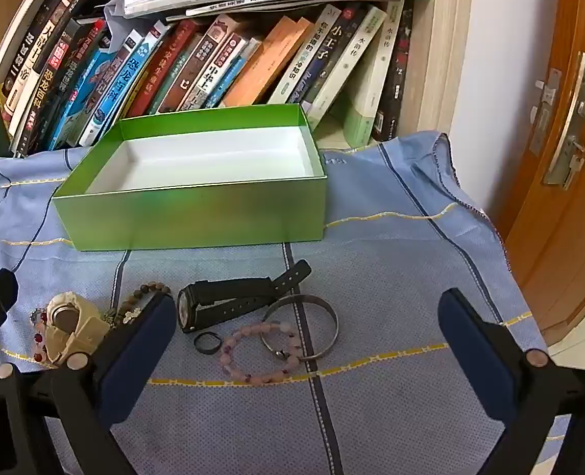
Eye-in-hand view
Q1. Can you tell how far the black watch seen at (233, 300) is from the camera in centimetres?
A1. ~23.9cm.

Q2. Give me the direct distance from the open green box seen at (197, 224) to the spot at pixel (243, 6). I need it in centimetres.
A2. ~25.6cm.

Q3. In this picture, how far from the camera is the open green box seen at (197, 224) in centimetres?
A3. ~28.5cm.

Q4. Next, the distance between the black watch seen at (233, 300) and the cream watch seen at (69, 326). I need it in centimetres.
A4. ~14.8cm.

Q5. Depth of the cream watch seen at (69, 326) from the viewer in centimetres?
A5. ~21.0cm.

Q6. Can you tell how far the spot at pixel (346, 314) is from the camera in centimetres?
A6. ~24.9cm.

